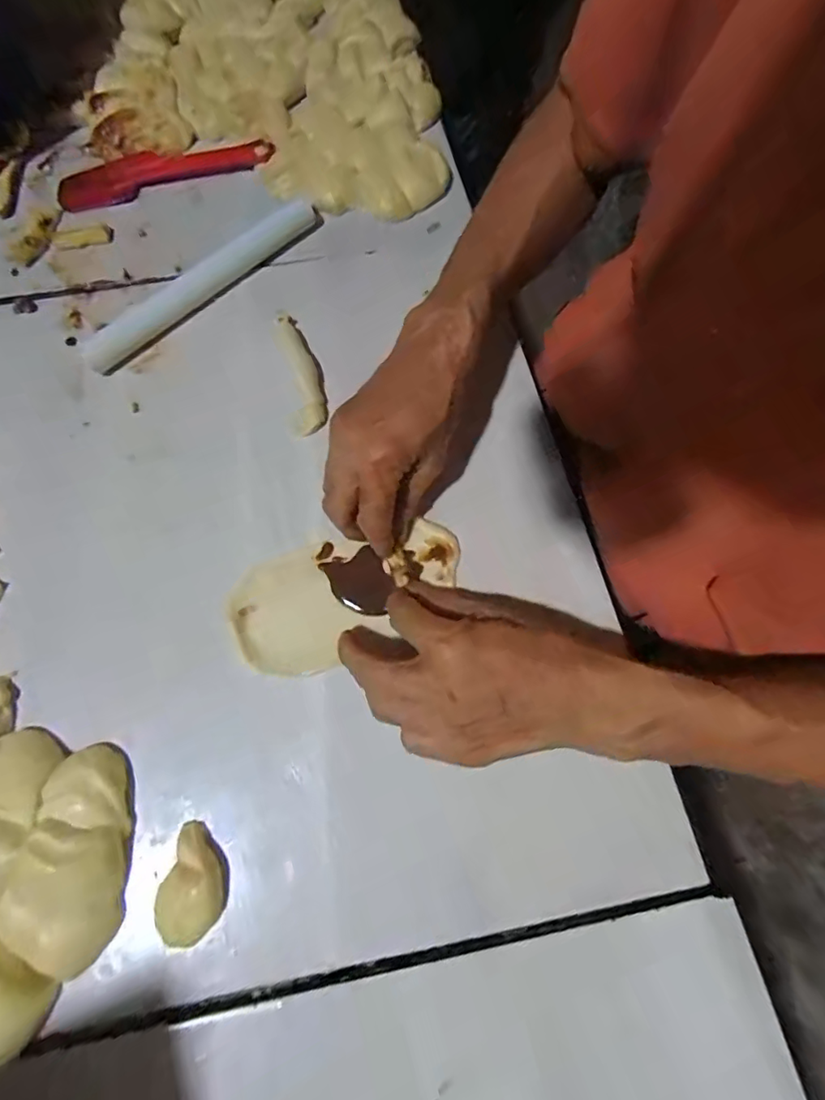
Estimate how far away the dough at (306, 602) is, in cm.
36.2
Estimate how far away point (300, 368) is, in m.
0.411
